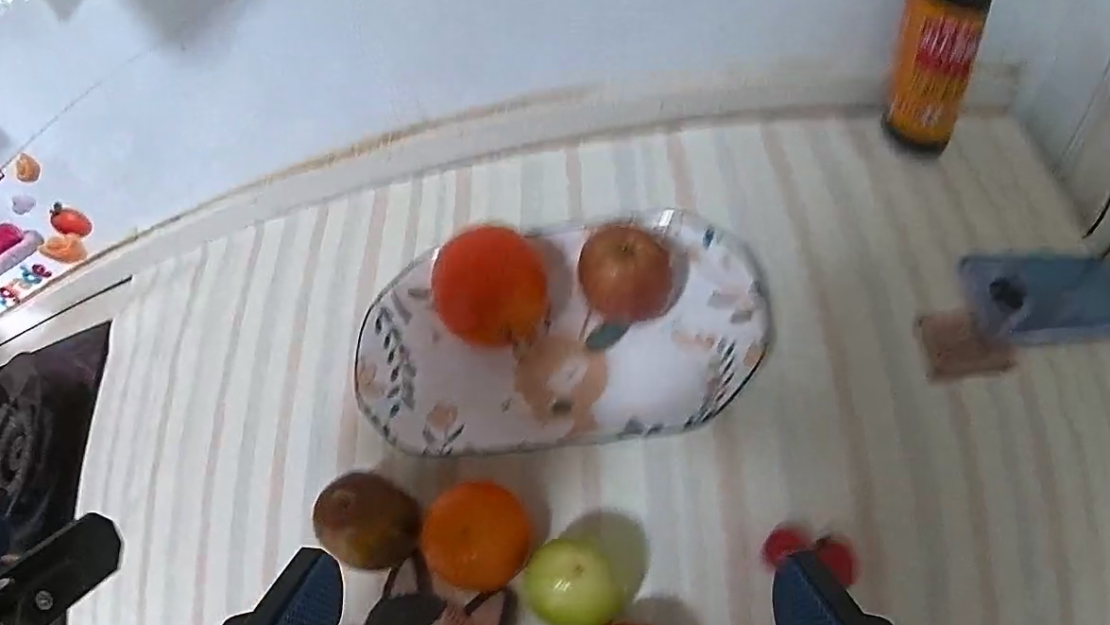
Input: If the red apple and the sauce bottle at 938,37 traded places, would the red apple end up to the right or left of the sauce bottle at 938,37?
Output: right
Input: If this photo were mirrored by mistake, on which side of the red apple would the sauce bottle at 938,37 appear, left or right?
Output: left
